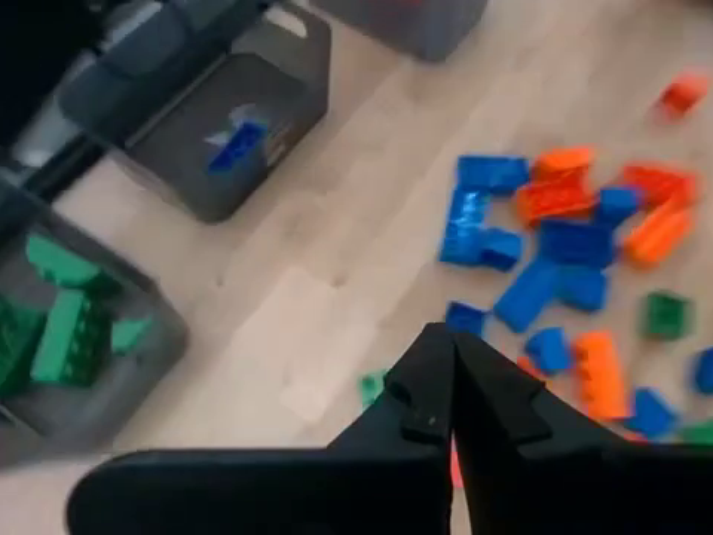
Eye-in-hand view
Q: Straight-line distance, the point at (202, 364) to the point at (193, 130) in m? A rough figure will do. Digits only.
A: 0.23
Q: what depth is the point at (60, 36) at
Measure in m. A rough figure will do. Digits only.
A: 1.46
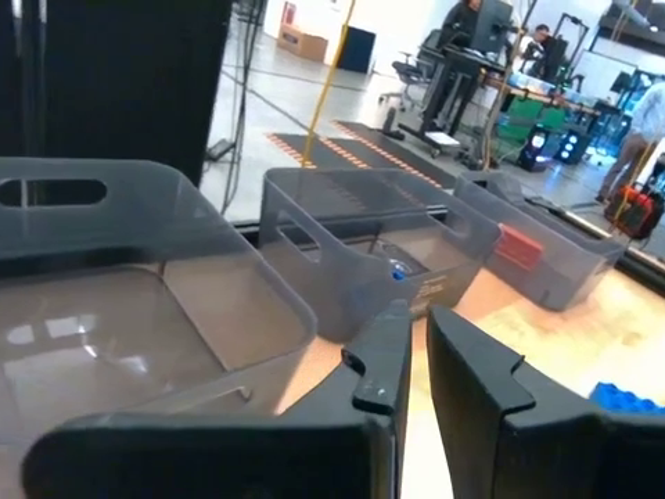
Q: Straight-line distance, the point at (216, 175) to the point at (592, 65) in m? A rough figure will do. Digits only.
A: 3.68
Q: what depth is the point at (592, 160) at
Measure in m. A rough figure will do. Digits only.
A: 4.44
